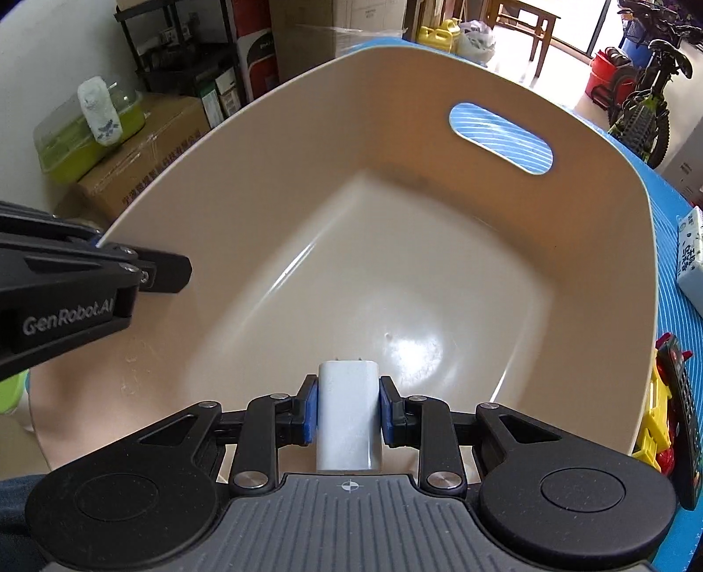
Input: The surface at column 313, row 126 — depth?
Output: 0.176 m.
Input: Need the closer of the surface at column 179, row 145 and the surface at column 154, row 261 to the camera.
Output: The surface at column 154, row 261.
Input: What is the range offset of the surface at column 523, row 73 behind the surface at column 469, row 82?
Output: 1.108 m.
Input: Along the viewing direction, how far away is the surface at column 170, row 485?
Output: 0.050 m.
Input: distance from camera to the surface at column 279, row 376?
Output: 0.197 m.
